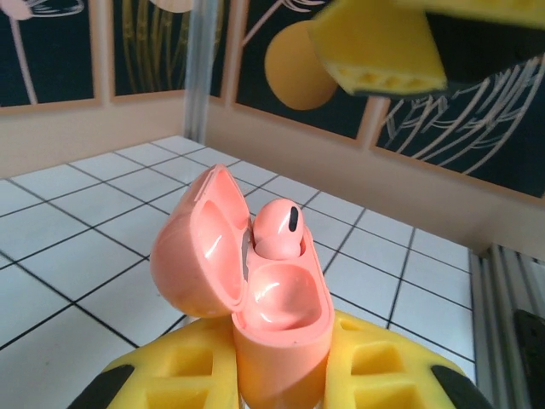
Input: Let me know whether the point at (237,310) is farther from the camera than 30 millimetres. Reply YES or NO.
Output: YES
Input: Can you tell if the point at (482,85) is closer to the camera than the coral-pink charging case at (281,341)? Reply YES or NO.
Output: NO
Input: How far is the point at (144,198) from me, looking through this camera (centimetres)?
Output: I'd say 55.6 centimetres.
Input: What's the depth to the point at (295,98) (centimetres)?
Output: About 74.8 centimetres from the camera.
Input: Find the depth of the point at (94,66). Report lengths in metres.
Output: I'd say 0.592 metres.
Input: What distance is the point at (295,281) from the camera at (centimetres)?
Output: 8.1 centimetres from the camera.
